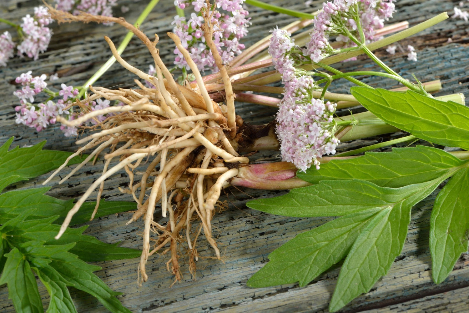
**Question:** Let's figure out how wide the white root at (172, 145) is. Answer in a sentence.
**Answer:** The real width of the white root at (172, 145) is roughly 109 mm.

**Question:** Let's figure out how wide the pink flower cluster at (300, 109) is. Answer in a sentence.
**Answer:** The real width of the pink flower cluster at (300, 109) is roughly 31 mm.

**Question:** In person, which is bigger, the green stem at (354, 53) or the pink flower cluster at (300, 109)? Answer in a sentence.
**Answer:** Comparing the green stem at (354, 53) with the pink flower cluster at (300, 109) by longest dimension, the larger is the green stem.

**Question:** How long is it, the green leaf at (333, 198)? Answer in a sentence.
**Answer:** At its longest, the green leaf at (333, 198) measures roughly 103 mm.

